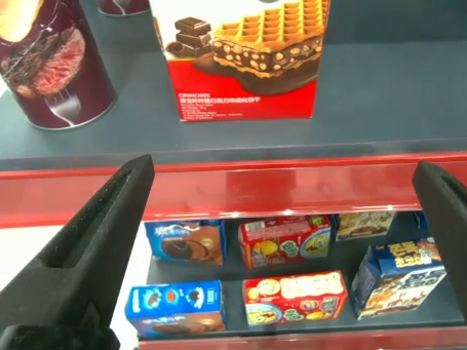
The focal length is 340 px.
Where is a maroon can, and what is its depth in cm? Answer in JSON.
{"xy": [32, 35], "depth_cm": 19.7}
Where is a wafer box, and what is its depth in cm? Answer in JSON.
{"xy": [243, 46], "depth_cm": 20.2}
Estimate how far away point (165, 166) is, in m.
0.22
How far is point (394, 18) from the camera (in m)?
0.34
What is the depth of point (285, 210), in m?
0.24
